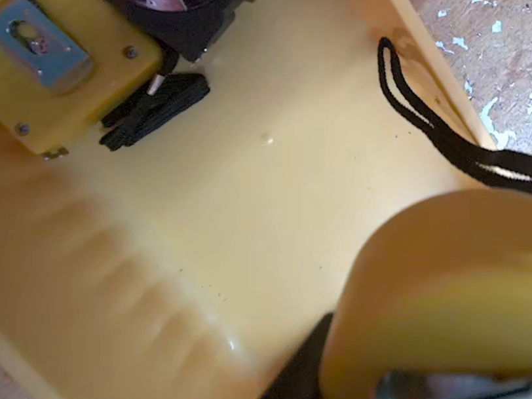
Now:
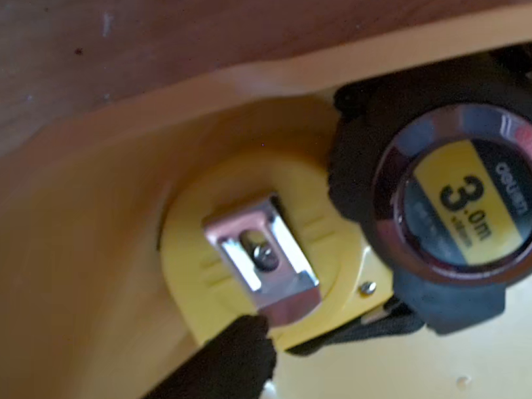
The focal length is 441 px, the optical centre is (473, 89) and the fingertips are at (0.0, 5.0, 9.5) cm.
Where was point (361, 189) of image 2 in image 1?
out of view
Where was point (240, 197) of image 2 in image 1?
[0, 1]
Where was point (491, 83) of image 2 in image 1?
out of view
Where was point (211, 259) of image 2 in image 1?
out of view
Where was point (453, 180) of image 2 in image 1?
out of view
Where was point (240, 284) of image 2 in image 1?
[27, 72]
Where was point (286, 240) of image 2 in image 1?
[48, 25]
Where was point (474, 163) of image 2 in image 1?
out of view
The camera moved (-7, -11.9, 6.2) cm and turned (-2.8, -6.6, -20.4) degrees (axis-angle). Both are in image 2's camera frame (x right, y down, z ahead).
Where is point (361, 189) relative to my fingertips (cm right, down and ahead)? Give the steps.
Match in image 1: out of view, so can't triangulate
Depth by eye ≈ 10.5 cm
Right of the camera ≈ -2.7 cm
Down from the camera ≈ 2.2 cm
Offset = (right, down, depth) - fingertips = (-2.7, 2.2, 10.5) - (0.0, 5.0, 9.5) = (-2.7, -2.8, 1.0) cm
Is that point where the fingertips would close? no
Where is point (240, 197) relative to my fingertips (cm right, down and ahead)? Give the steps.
Match in image 1: (0, 1)
Lens distortion: small
Corrected for the turn = (0, 1) rotated by (2.8, 6.6, 20.4) degrees = (146, -150)
Disparity in y = -150 - 197 = -347 px
Pixels from centre = -150 - 89 = -239 px
Depth = (focal length × move down - pixels from centre × move ahead) / disparity = (441 × (-11.9) - (-239) × 6.2) / (-347) = (-5247.9 - (-1481.8)) / (-347) = -3766.1 / (-347) = 10.9 cm
Right of the camera ≈ -5.8 cm
Down from the camera ≈ 2.5 cm
Offset = (right, down, depth) - fingertips = (-5.8, 2.5, 10.9) - (0.0, 5.0, 9.5) = (-5.8, -2.5, 1.4) cm
Is that point where the fingertips would close? no
